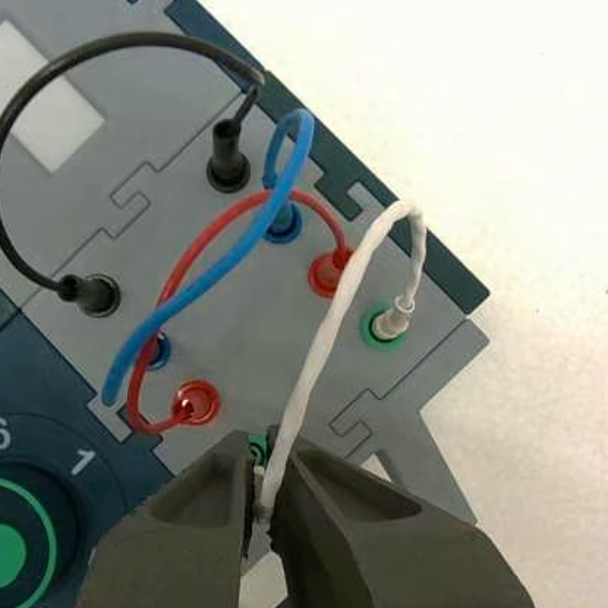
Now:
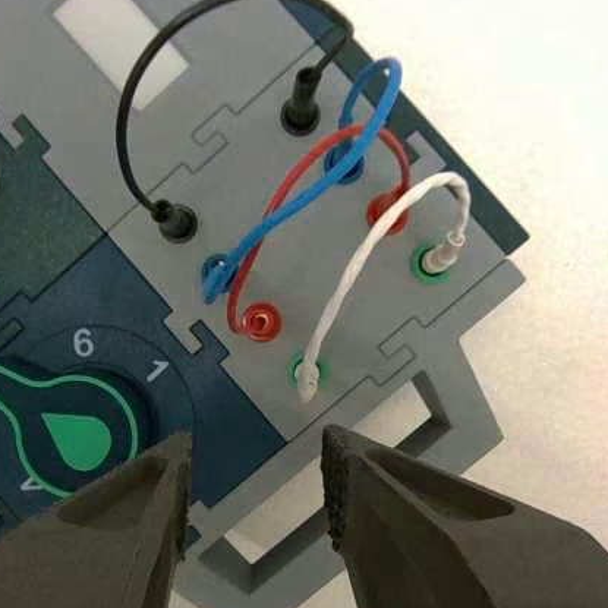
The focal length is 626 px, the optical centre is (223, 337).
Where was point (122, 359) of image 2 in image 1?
[43, 450]
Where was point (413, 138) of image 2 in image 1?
[355, 189]
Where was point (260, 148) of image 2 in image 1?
[185, 208]
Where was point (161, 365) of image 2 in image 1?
[88, 455]
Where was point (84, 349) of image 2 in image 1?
out of view
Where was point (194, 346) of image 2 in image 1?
[122, 432]
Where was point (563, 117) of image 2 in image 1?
[521, 155]
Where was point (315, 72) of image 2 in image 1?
[234, 125]
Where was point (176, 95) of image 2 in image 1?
[92, 153]
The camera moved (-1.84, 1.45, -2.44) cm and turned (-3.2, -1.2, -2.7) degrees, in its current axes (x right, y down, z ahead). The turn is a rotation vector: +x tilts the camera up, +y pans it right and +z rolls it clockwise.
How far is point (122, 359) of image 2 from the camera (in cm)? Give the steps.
Same point in image 1: (43, 450)
Lens distortion: small
Without the rotation = (43, 450) rotated by (3.2, 1.2, 2.7) degrees = (54, 406)
Parallax in x = 54 − 122 = -68 px
Pixels from centre = 54 − 223 = -169 px
Depth = (focal length × move right − pixels from centre × move ahead) / parallax = (626 × (-1.84) − (-169) × (-2.44)) / (-68) = (-1151.84 − 412.36) / (-68) = -1564.2 / (-68) = 23.0 cm
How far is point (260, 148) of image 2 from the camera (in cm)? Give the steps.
Same point in image 1: (185, 208)
Lens distortion: small
Without the rotation = (185, 208) rotated by (3.2, 1.2, 2.7) degrees = (205, 170)
Parallax in x = 205 − 260 = -55 px
Pixels from centre = 205 − 223 = -18 px
Depth = (focal length × move right − pixels from centre × move ahead) / parallax = (626 × (-1.84) − (-18) × (-2.44)) / (-55) = (-1151.84 − 43.92) / (-55) = -1195.76 / (-55) = 21.7 cm
